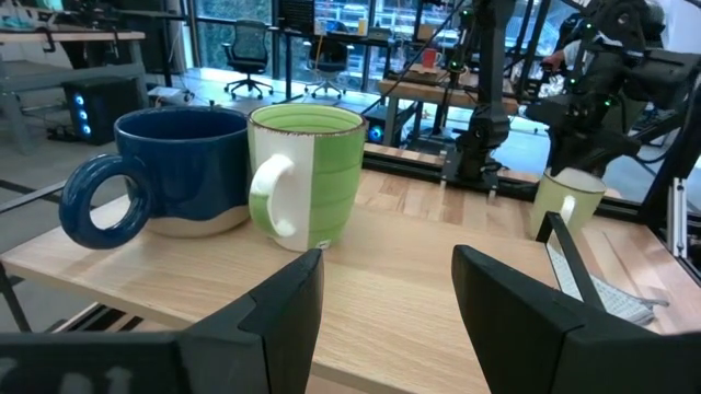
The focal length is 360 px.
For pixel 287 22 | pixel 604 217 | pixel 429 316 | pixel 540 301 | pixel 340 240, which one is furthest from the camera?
pixel 287 22

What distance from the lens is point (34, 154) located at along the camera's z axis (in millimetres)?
2378

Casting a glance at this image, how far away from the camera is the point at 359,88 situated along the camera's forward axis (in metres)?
3.967

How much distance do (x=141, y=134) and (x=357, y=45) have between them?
3.632m

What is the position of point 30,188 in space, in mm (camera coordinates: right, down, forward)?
(-1832, -66, 1989)

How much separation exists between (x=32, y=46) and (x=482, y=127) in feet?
10.451

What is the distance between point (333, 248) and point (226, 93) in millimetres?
3864

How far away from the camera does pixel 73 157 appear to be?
240.6 centimetres

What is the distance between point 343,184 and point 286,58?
3978mm

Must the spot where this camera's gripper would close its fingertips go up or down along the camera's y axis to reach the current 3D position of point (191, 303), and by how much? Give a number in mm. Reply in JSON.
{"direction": "down", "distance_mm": 50}

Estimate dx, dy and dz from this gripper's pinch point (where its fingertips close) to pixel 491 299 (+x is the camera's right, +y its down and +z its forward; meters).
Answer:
(0.021, 0.004, -0.028)

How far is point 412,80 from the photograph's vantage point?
2084mm

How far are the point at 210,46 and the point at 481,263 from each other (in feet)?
15.481

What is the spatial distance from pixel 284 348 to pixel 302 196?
0.188 meters

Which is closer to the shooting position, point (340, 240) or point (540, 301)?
point (540, 301)

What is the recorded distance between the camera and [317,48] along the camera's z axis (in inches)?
146.75

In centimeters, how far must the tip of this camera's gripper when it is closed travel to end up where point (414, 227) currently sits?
24.8

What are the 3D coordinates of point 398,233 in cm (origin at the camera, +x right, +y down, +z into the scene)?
(4.2, 3.2, 34.0)

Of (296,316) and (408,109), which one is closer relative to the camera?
(296,316)

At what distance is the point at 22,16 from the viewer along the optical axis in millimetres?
2285

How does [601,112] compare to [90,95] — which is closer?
[601,112]

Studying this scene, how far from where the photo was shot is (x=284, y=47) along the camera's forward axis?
13.060ft

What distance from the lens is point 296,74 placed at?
406.0cm

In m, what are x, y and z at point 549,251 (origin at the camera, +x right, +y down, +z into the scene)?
(0.185, 0.048, 0.334)

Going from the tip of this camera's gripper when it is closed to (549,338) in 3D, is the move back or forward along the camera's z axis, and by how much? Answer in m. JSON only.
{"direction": "back", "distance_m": 0.048}

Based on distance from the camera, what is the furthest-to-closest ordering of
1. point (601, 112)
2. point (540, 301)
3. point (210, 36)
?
point (210, 36) → point (601, 112) → point (540, 301)

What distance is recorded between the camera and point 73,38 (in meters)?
2.365
